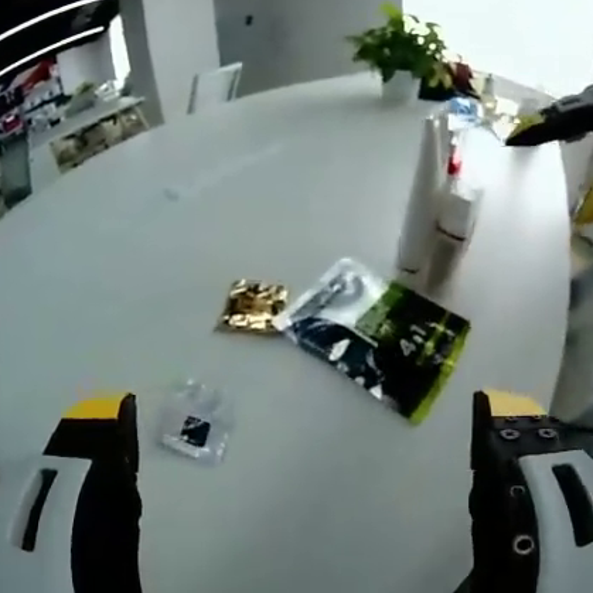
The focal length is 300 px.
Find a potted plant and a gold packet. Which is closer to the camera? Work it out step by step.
Potted plant: pixel (404, 47), depth ≈ 74.3 cm
Gold packet: pixel (254, 300), depth ≈ 30.1 cm
Comparison: 30.1 < 74.3
Closer to the camera: gold packet
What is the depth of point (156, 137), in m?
0.787
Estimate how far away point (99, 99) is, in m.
2.866
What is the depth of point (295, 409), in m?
0.218
